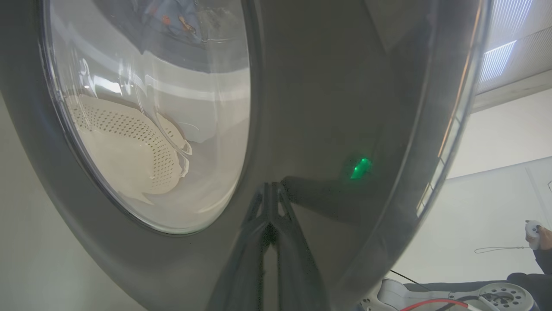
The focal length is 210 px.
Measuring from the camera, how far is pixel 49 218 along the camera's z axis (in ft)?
1.337

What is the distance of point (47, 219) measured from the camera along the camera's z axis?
0.405 meters

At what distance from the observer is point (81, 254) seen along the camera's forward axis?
428 mm

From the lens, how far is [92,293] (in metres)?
0.416

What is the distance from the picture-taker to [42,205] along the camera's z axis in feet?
1.330

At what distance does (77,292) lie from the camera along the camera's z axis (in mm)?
400
